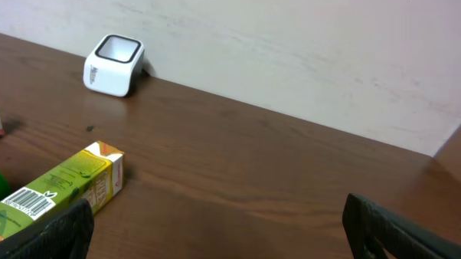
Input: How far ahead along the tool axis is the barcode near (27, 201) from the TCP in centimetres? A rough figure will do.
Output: Something like 8 cm.
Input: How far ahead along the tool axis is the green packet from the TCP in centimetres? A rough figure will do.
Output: Something like 12 cm.
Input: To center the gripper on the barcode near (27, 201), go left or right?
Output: Left, as far as I can tell.
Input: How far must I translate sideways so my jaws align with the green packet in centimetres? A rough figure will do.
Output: Estimate: 12 cm to the left.
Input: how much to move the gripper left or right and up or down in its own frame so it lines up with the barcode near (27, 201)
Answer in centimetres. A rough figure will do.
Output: Move 15 cm to the left and 6 cm down.
